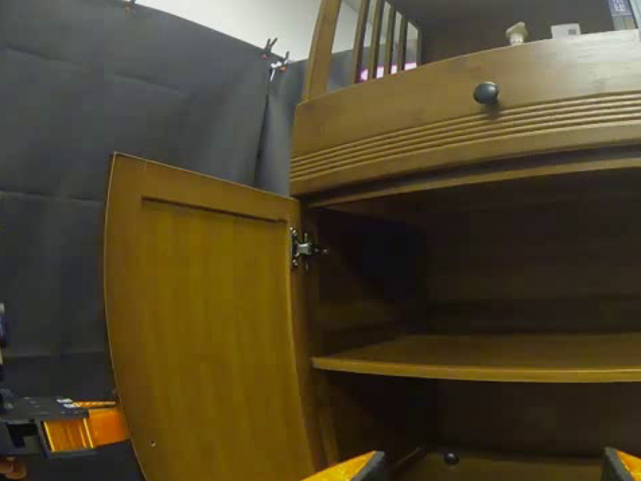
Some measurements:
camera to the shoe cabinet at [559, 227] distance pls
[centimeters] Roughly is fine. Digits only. 64
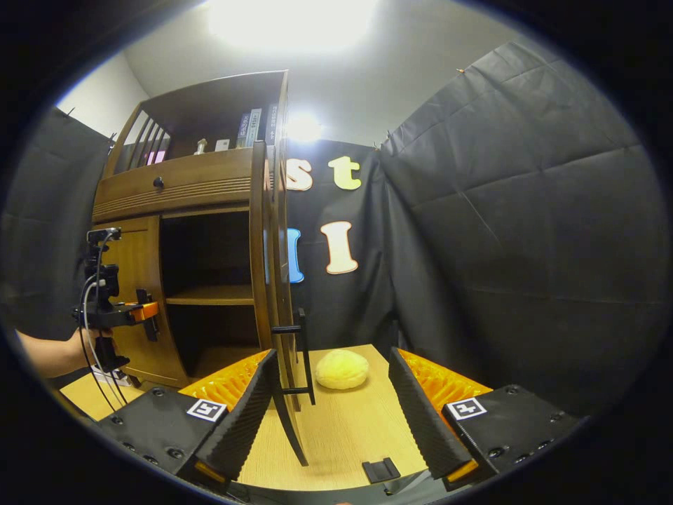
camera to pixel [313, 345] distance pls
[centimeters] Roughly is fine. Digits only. 117
